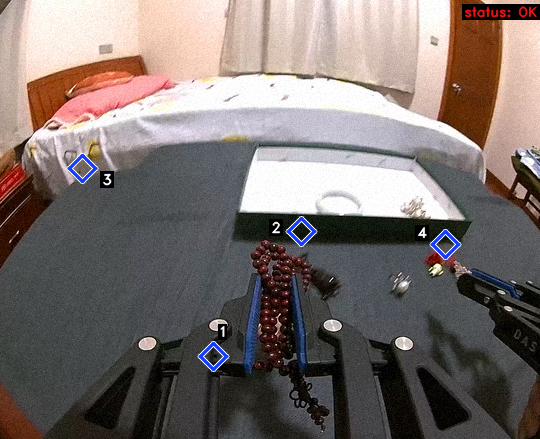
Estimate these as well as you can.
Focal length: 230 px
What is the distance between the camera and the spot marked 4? 10.0 inches.
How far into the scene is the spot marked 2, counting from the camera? I'd say 10.3 inches.
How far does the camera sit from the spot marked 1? It's roughly 2.4 inches from the lens.
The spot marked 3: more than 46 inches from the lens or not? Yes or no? no
